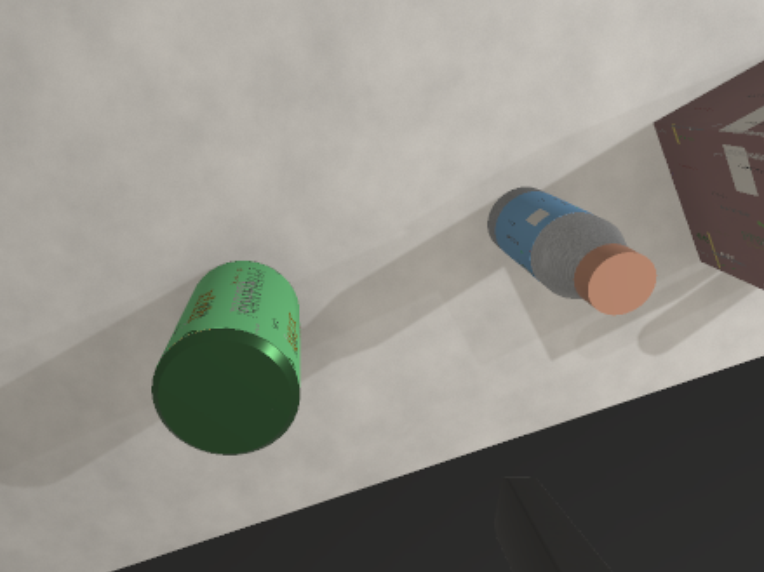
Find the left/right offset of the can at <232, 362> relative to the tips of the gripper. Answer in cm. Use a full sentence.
Measured left/right from the fingertips, the can at <232, 362> sits 2.0 cm to the left.

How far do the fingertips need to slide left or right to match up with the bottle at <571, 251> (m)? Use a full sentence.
The TCP must translate sideways to align with the bottle at <571, 251>, by 0.142 m to the right.

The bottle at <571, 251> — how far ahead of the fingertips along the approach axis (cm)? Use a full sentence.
The fingertips would draw even with the bottle at <571, 251> after a forward move of 16.6 cm.

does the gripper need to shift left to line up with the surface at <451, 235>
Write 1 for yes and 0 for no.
0

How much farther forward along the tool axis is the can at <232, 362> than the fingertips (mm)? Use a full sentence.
The fingertips would draw even with the can at <232, 362> after a forward move of 152 mm.

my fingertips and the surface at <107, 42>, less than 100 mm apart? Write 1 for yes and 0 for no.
0

